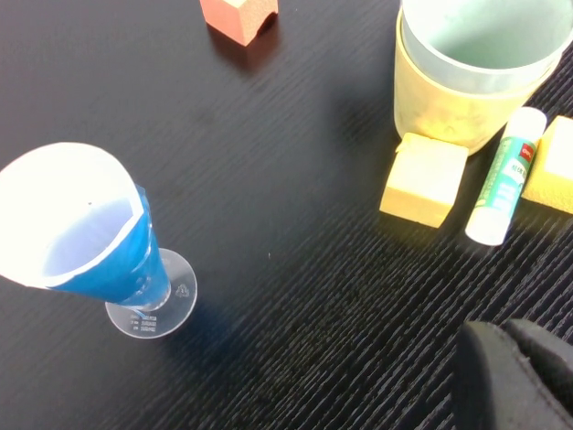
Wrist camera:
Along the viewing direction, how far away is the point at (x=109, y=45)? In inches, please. around 15.8 in
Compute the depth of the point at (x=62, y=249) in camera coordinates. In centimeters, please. around 23.3 cm
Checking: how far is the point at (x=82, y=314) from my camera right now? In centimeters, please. around 31.9 cm
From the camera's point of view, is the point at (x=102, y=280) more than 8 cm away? yes
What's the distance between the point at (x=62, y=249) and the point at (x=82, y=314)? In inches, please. around 3.9 in
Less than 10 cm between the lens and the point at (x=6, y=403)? no
